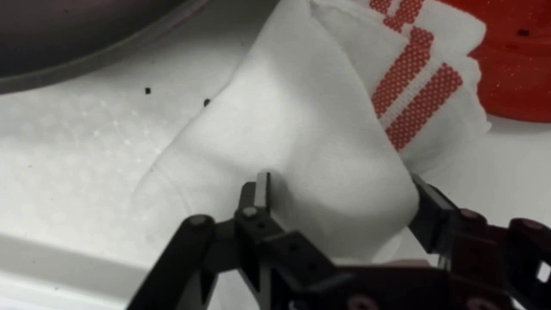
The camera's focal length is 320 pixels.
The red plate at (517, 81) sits 17.0 cm from the camera.
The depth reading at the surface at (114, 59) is 12.2 cm.
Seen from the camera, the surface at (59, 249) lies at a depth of 18.1 cm.
